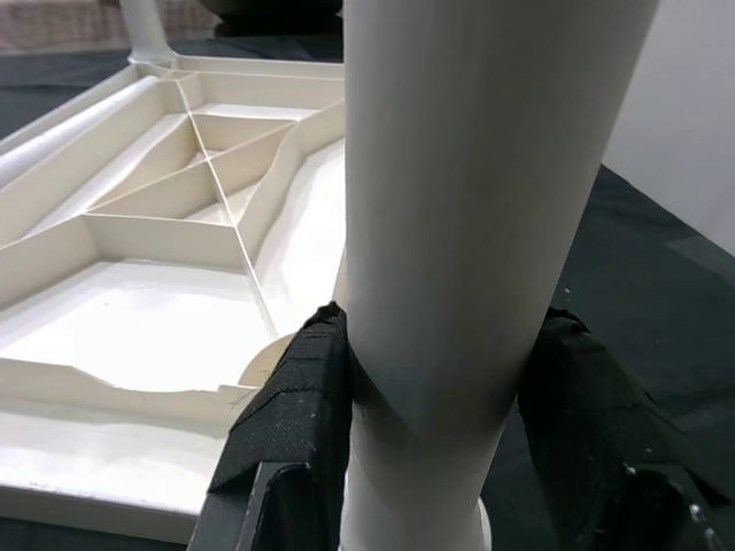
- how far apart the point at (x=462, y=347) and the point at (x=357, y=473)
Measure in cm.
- approximately 4.7 centimeters
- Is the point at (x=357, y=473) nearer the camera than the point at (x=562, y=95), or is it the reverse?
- the point at (x=562, y=95)
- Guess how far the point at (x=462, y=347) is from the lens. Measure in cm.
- approximately 6.8 centimeters
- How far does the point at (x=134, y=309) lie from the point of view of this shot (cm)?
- approximately 24.7 centimeters
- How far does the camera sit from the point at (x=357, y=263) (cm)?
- approximately 6.8 centimeters
